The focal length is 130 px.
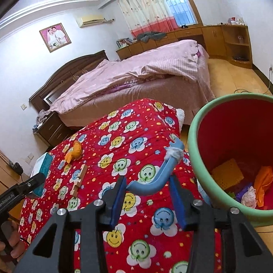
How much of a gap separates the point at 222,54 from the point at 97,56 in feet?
9.06

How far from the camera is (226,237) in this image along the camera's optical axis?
43 millimetres

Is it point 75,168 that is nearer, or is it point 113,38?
point 75,168

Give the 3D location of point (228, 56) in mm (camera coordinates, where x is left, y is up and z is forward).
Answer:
(-1738, 1639, 1691)

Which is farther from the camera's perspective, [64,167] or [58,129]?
[58,129]

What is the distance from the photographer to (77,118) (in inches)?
58.64

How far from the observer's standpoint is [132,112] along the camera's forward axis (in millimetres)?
353

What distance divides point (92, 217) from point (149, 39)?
342.3 centimetres

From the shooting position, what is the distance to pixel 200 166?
5.75 inches

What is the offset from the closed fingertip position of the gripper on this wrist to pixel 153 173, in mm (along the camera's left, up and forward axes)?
(-13, -8, 55)

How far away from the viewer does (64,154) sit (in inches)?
14.44

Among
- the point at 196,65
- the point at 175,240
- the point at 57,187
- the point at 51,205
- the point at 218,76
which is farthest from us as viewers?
the point at 218,76

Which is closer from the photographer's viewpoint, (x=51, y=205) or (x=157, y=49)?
(x=51, y=205)

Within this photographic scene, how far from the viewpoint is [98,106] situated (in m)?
1.14

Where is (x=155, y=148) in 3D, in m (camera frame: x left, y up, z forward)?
(-0.031, -0.020, 0.214)

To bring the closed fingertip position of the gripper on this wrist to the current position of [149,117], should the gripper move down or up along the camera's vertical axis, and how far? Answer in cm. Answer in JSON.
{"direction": "up", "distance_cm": 8.9}

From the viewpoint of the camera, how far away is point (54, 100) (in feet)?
6.04

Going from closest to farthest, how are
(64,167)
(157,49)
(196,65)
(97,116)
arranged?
(64,167) → (196,65) → (97,116) → (157,49)

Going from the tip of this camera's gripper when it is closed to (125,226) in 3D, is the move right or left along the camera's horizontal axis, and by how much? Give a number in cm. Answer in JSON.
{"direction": "left", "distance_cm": 2.9}

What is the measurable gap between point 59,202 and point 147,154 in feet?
0.74

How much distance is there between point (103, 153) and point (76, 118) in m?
1.42

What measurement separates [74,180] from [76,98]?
4.570 ft

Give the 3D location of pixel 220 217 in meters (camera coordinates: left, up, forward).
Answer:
(-0.052, -0.050, 0.056)

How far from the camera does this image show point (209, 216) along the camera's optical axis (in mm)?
55

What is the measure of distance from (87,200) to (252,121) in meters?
0.39

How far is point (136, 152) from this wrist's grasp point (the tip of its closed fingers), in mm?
107

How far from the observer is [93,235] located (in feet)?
0.15
